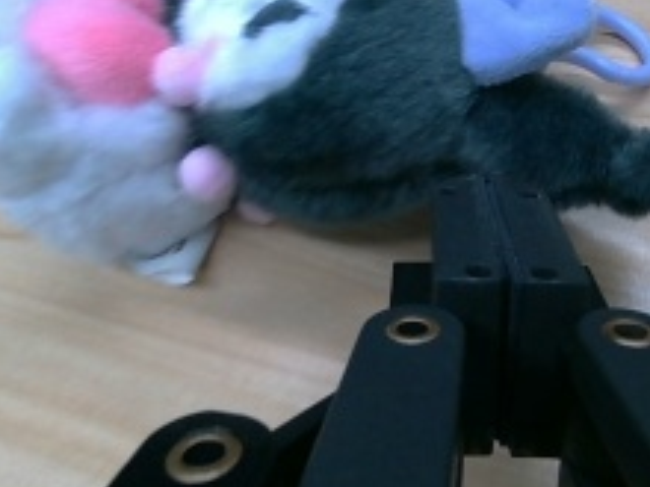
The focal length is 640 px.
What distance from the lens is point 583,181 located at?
105mm

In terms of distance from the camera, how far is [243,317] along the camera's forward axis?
0.452ft

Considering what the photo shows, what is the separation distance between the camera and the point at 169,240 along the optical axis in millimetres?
137

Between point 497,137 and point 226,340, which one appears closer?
point 497,137

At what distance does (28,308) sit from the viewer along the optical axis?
0.151 m

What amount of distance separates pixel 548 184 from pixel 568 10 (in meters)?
0.033

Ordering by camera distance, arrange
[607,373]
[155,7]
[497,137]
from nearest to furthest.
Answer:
1. [607,373]
2. [497,137]
3. [155,7]

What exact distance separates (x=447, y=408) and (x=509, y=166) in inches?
2.14

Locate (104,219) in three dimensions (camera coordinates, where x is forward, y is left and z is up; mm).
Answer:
(123, 39, 4)

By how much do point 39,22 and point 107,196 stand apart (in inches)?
1.29

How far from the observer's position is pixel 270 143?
0.370 feet

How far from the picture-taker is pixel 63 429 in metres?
0.134

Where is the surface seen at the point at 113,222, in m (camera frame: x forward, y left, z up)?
(0.124, 0.038, 0.004)

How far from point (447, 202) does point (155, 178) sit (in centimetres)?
5.9

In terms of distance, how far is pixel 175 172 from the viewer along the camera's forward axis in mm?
127

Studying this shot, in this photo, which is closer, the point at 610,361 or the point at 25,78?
the point at 610,361

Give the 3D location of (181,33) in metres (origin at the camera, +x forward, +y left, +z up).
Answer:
(0.123, 0.026, 0.039)

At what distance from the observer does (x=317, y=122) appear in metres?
0.109

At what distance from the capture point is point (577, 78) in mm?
150

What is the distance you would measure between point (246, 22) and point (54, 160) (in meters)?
0.039

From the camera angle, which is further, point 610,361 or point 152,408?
point 152,408

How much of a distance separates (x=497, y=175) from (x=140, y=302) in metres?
0.083

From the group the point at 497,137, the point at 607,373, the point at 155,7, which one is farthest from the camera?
the point at 155,7
